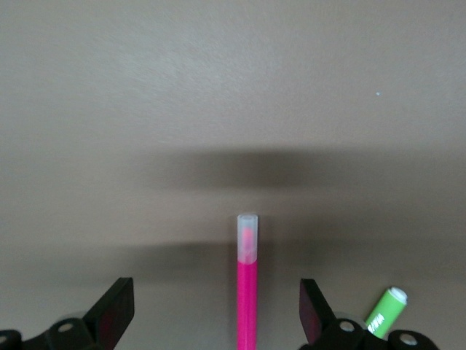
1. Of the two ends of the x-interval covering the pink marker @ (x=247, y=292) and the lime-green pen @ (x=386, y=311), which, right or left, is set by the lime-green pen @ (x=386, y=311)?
right
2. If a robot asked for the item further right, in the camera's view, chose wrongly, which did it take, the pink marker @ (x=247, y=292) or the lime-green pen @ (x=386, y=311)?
the pink marker
